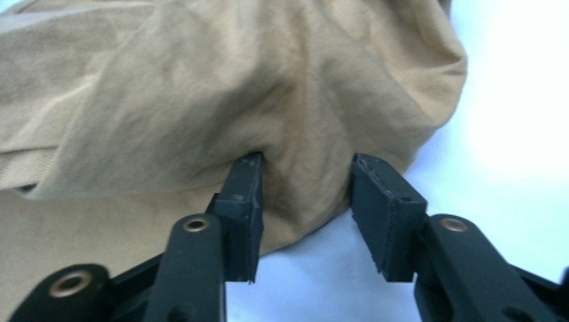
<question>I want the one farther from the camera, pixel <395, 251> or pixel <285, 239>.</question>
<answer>pixel <285, 239></answer>
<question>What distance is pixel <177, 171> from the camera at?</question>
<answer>9.2 cm</answer>
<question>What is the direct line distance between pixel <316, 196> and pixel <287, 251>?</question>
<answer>5.0 cm</answer>
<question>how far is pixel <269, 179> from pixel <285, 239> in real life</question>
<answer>2.9 cm</answer>
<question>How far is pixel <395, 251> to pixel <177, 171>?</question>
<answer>6.7 cm</answer>
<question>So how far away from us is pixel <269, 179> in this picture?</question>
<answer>10.0 cm</answer>
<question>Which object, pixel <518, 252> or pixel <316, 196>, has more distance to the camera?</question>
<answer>pixel <518, 252></answer>
